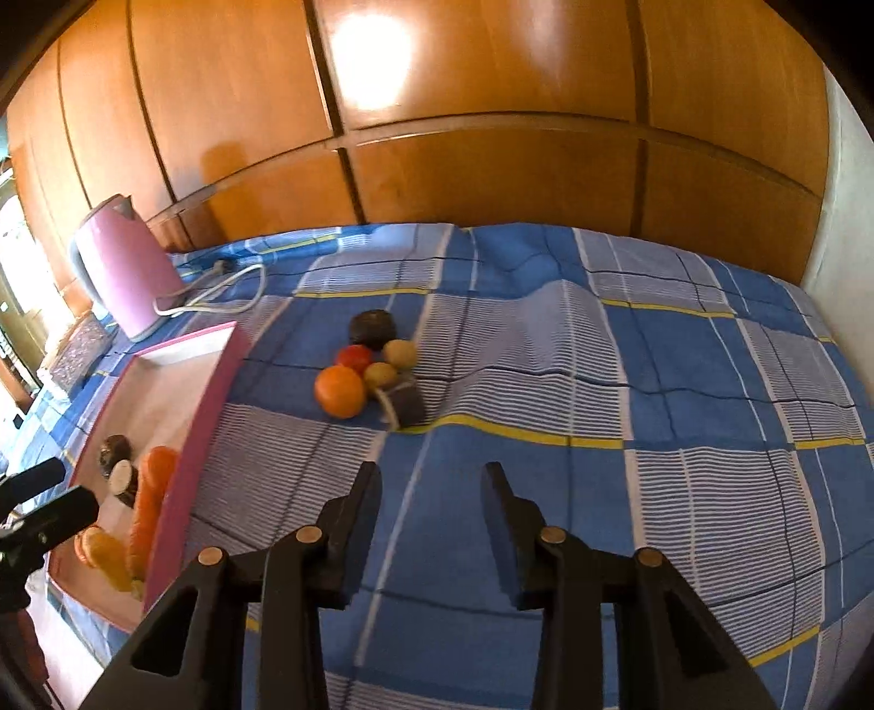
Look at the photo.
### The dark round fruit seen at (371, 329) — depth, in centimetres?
27.7 cm.

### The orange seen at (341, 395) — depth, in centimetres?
22.2 cm.

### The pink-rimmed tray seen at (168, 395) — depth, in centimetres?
28.0 cm.

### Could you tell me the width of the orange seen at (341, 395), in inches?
1.4 in.

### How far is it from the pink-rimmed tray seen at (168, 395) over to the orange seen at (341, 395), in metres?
0.228 m.

